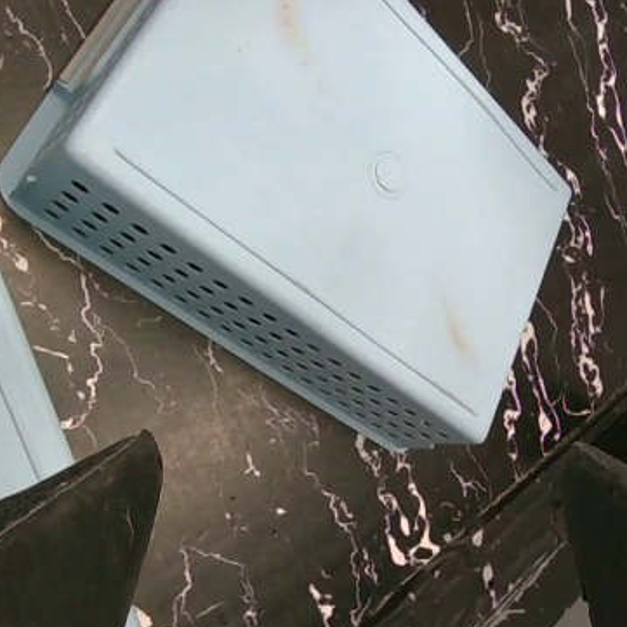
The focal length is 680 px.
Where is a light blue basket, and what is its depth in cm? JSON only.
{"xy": [263, 145], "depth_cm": 31.1}
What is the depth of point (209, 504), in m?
0.382
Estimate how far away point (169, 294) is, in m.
0.353
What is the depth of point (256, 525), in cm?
39.9
